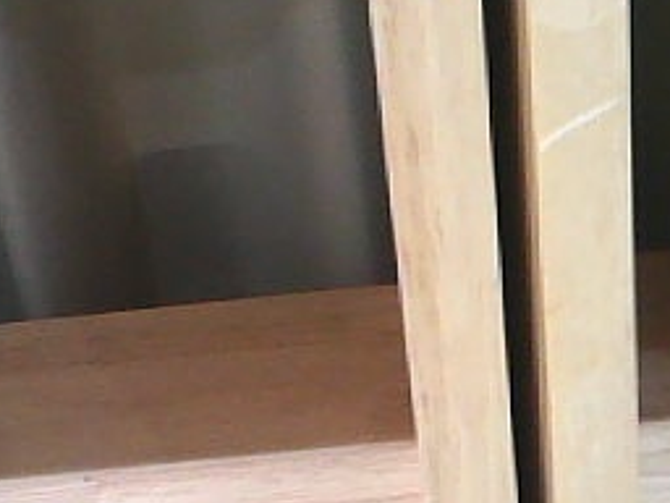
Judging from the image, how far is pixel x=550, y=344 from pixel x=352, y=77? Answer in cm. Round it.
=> 39 centimetres
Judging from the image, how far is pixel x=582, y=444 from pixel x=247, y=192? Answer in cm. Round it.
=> 41 centimetres
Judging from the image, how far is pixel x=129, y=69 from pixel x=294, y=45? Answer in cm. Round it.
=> 8 centimetres
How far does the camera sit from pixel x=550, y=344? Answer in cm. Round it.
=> 24 centimetres
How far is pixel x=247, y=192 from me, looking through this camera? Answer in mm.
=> 642 millimetres
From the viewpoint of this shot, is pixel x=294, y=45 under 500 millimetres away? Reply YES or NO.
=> NO
